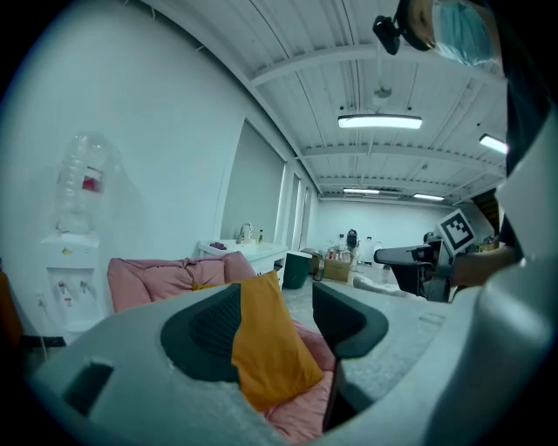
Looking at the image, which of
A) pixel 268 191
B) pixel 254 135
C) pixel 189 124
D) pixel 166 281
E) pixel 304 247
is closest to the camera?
pixel 166 281

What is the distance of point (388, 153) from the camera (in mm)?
2018

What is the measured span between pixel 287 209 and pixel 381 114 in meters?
2.346

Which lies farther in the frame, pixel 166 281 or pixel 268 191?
pixel 268 191

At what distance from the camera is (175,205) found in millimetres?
896

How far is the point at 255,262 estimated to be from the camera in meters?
1.130

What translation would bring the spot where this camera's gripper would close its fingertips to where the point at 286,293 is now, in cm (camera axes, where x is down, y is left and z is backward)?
(116.7, -10.3, -190.3)

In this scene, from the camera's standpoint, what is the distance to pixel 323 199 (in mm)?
5235

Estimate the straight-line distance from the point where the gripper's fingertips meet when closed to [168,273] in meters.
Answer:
0.524

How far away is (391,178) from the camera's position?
128.00 inches

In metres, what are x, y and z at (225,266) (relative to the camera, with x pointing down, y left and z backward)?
(0.251, 0.287, -0.645)

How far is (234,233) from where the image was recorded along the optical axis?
169.5 centimetres

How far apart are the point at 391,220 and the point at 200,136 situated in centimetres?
597.0

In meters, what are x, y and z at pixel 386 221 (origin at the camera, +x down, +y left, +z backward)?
(0.073, -4.087, -4.219)

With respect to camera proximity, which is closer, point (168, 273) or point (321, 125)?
point (168, 273)

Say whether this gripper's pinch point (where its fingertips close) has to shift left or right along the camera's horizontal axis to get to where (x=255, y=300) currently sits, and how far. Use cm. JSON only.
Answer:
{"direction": "left", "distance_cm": 10.0}

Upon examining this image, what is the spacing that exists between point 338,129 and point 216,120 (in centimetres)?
205.8

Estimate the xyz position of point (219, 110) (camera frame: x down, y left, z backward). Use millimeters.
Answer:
(-1174, 644, -1087)

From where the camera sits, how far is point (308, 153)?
110.11 inches

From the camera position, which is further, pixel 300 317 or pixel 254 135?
pixel 254 135

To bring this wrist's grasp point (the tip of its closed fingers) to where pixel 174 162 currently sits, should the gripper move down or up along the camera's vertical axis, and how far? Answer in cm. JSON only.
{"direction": "up", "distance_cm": 51.2}

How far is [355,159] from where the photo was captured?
113.00 inches

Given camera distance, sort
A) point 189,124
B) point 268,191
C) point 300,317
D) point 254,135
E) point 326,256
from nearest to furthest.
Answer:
point 189,124 < point 300,317 < point 254,135 < point 268,191 < point 326,256

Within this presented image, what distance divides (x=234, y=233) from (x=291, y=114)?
2116 millimetres

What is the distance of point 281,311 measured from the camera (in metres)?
0.463

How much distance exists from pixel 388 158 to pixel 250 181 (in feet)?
10.410

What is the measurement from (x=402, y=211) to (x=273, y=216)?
16.449ft
